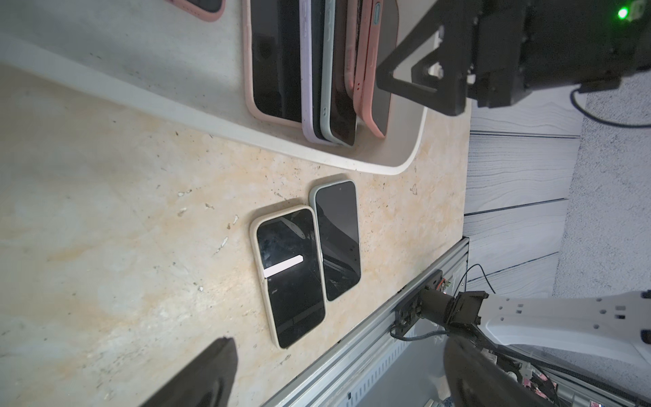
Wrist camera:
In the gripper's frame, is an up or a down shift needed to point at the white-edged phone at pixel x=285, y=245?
down
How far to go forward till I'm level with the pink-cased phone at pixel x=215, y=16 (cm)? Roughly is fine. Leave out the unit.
15
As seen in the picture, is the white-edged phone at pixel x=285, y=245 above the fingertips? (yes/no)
yes
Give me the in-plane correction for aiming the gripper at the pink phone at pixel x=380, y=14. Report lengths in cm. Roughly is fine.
right by 5, up by 15
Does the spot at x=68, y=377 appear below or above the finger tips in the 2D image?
below
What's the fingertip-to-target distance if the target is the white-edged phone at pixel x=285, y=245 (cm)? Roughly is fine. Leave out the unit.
16
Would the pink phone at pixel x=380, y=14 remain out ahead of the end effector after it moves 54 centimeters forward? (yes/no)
no
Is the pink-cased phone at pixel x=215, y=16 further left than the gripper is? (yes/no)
yes
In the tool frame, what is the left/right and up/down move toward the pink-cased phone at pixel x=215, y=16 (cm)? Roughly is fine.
left by 9, up by 14
